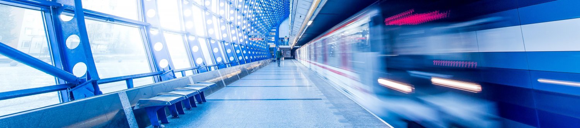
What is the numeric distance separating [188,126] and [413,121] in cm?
329

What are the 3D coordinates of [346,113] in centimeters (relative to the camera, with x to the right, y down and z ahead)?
(100, 88, 409)

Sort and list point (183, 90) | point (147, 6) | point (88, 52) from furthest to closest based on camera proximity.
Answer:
point (147, 6) → point (183, 90) → point (88, 52)

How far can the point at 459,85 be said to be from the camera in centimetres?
278

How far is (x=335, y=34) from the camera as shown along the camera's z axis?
25.8 feet

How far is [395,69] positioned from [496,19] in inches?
65.5

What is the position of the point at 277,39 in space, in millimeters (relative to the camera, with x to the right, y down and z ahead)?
(-1816, -3549, 33438)

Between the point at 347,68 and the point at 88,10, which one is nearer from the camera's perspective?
the point at 88,10

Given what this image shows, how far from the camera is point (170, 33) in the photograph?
7715mm

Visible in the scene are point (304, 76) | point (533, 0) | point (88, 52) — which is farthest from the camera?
point (304, 76)

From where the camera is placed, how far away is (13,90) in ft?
8.72

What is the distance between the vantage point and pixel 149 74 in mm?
5344

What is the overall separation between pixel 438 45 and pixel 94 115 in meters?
4.37

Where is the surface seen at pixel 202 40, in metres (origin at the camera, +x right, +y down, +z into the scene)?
(-4.18, -1.10, 11.05)

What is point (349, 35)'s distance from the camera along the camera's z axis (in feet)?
19.7

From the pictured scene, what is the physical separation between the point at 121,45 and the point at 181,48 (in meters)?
3.20

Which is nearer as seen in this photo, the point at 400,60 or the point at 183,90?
the point at 400,60

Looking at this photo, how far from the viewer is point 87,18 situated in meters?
4.25

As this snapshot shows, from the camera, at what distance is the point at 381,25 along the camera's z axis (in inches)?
161

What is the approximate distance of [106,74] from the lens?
5914 millimetres

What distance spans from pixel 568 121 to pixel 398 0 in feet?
8.48

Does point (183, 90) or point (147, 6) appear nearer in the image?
point (183, 90)

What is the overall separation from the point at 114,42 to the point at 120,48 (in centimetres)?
29
